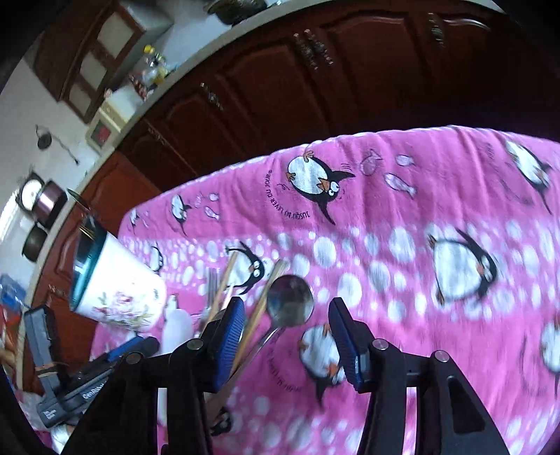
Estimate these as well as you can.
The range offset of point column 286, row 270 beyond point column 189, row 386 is 0.130 m.
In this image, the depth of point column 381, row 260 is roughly 0.143 m.
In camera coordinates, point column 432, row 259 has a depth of 0.121 m.
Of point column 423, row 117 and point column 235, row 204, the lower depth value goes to point column 235, row 204.
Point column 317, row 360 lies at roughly 0.135 m from the camera.
